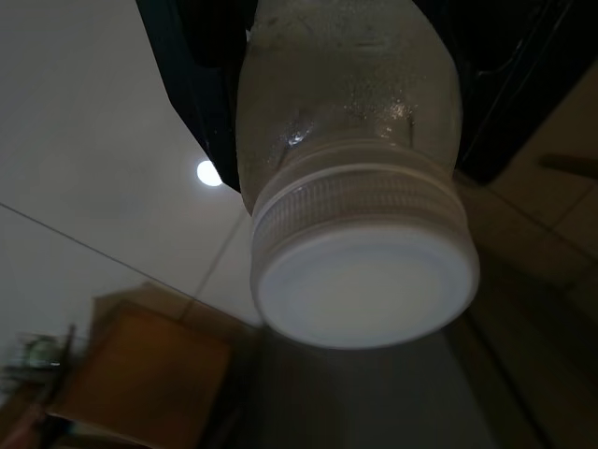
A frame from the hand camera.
The surface at (79, 301) is how far from the white screw lid at (364, 282)? -> 101 cm.
The surface at (199, 412) is how far from the surface at (189, 280)? -> 29 cm.
The surface at (140, 261) is how far from the surface at (228, 361)? -> 33 cm.
The surface at (410, 42) is how far from the surface at (338, 123)? -> 2 cm.
Would you say the surface at (410, 42) is behind the surface at (189, 280), depth-wise, from the camera's view? (yes/no) -> No.
